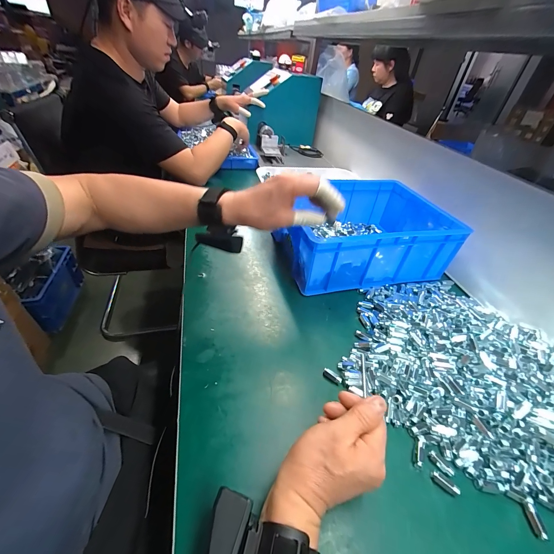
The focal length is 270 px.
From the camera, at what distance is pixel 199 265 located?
1.815 feet

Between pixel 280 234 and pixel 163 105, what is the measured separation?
2.997 ft

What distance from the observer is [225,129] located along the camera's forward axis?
34.66 inches

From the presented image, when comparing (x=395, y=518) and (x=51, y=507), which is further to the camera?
(x=395, y=518)

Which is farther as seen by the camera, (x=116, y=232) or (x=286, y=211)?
(x=116, y=232)

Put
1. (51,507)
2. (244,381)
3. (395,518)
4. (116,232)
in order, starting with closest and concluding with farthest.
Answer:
(51,507)
(395,518)
(244,381)
(116,232)

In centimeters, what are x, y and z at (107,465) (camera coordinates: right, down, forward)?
(-23.5, 26.1, 37.3)

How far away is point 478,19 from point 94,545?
91.8cm

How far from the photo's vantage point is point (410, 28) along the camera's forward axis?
565 mm

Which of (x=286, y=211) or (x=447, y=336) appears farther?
(x=447, y=336)

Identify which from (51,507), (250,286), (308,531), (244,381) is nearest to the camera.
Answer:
(308,531)

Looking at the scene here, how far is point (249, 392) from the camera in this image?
1.196 feet

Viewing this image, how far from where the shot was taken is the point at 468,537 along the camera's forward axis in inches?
10.77

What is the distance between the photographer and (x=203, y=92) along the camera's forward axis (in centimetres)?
200.4

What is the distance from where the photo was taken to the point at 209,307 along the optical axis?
47.1cm

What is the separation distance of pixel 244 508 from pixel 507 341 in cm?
43.8

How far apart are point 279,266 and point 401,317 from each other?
0.840 feet

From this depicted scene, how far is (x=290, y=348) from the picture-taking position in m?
0.427

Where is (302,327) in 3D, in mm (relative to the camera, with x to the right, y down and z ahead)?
(44, 87, 463)

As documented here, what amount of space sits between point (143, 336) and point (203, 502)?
3.717ft

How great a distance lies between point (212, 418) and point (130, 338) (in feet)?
3.630

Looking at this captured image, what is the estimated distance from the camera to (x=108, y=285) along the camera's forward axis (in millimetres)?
1575

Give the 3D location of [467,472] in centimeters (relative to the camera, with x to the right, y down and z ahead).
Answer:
(21.9, 22.5, 31.0)
